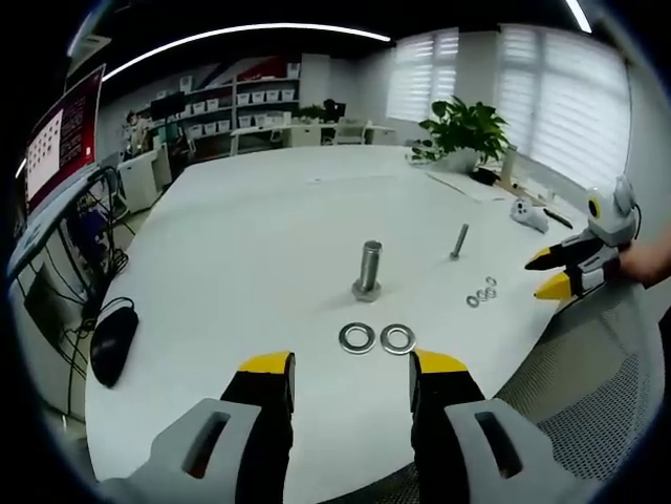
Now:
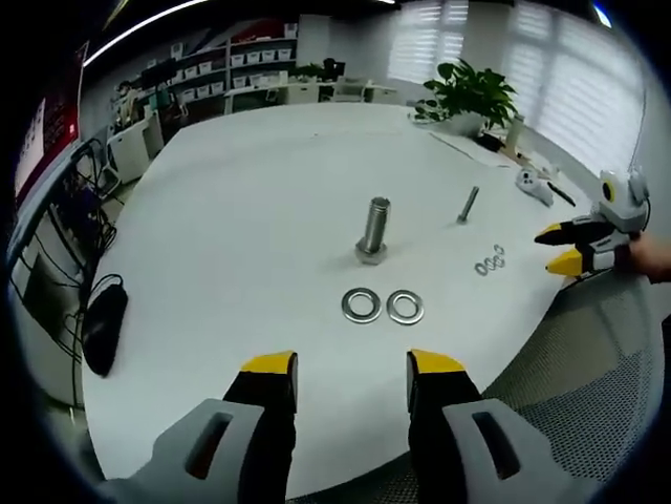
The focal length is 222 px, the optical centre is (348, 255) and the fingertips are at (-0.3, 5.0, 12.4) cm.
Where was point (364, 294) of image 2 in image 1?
[359, 328]
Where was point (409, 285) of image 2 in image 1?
[402, 319]
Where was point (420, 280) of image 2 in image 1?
[413, 314]
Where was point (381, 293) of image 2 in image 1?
[375, 327]
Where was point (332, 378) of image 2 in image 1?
[331, 401]
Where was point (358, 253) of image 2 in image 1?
[354, 292]
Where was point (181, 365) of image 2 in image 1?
[187, 384]
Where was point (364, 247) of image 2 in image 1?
[359, 286]
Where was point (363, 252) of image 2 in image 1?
[358, 291]
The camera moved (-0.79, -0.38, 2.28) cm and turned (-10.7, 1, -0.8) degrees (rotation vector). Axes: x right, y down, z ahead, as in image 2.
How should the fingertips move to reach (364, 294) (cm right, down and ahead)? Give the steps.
Same point in image 1: (359, 328)
Lens distortion: too large to triangulate
Depth by eye ≈ 20.7 cm
Right of the camera = (x - centre x) * depth / focal length = (364 - 348) * 20.7 / 222 = 1.5 cm
Down from the camera = (y - centre y) * depth / focal length = (294 - 255) * 20.7 / 222 = 3.6 cm
From the fingertips = (right, down, depth) - fingertips = (1.5, 3.6, 20.7) - (-0.3, 5.0, 12.4) = (1.8, -1.4, 8.3) cm
Between the fingers? no
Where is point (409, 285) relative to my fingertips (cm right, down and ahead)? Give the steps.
Same point in image 1: (402, 319)
Lens distortion: small
With the camera's turn undone = (402, 319) rotated by (10.7, -1, 0.8) degrees = (396, 276)
Parallax in x = 396 - 409 = -13 px
Pixels from centre = 396 - 348 = 48 px
Depth = (focal length * move right - pixels from centre * move ahead) / parallax = (222 * (-0.79) - 48 * 2.28) / (-13) = (-175.38 - 109.44) / (-13) = -284.82 / (-13) = 21.9 cm
Right of the camera ≈ 6.2 cm
Down from the camera ≈ 3.0 cm
From the fingertips = (right, down, depth) - fingertips = (6.2, 3.0, 21.9) - (-0.3, 5.0, 12.4) = (6.5, -2.0, 9.5) cm
Between the fingers? no
